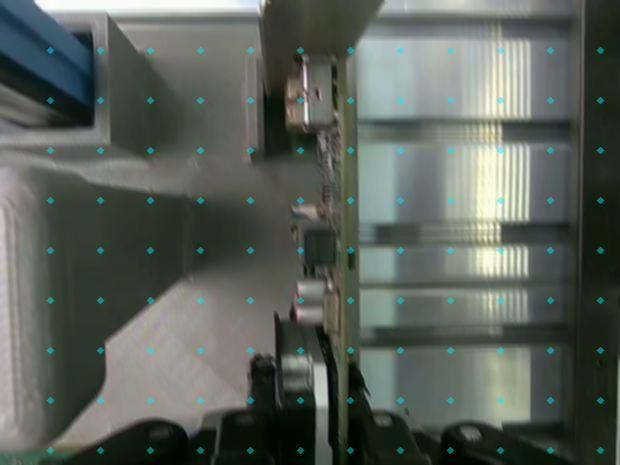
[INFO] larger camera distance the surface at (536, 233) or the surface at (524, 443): surface at (536, 233)
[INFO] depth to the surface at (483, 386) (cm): 20.5
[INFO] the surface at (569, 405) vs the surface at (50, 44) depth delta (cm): 8.1
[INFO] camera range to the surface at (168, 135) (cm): 18.4
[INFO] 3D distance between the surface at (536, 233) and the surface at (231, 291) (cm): 12.1
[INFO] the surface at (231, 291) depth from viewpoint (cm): 18.9
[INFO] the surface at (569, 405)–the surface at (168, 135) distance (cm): 18.4
